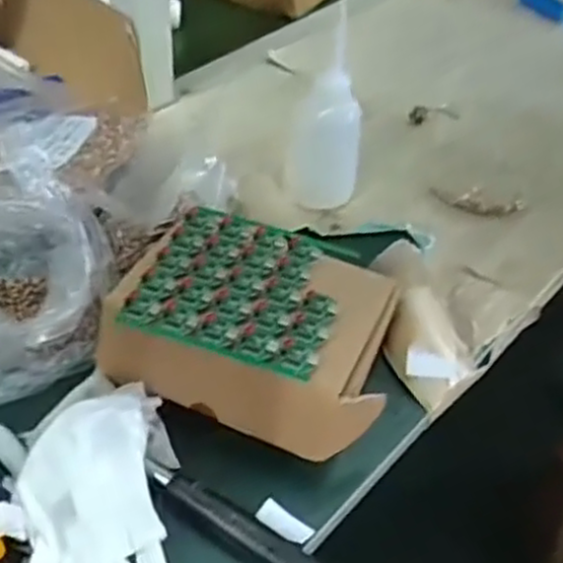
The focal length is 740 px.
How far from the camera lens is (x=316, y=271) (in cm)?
50.1

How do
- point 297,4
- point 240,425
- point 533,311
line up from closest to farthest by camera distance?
point 240,425, point 533,311, point 297,4

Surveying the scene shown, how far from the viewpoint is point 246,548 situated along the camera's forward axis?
42.8 cm

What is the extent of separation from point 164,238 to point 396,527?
2.791ft

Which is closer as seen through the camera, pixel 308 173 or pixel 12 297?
pixel 12 297

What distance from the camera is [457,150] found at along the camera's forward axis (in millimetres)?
700

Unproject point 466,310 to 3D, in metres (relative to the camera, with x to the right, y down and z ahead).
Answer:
(0.146, 0.023, 0.594)

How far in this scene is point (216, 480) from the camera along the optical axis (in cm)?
51.9

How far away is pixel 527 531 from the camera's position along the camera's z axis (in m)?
1.266

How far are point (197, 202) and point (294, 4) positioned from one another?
46.6 centimetres

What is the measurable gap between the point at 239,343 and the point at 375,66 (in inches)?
22.99

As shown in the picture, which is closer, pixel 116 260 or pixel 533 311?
pixel 116 260

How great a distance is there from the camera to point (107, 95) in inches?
29.28

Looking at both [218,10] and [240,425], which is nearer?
[240,425]

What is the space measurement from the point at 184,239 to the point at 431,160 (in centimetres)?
28.6

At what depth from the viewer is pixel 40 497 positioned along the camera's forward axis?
1.327 ft

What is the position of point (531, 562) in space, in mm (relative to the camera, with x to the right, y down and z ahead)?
(423, 474, 1240)

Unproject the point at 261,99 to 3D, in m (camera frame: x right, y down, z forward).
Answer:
(-0.022, -0.197, 0.825)

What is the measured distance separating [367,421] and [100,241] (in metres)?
0.227

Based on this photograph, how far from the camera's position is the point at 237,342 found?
1.472 feet

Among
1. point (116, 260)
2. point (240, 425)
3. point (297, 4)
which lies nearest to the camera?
point (240, 425)

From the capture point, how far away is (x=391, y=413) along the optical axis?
0.527 meters

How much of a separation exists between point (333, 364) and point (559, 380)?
113.6cm
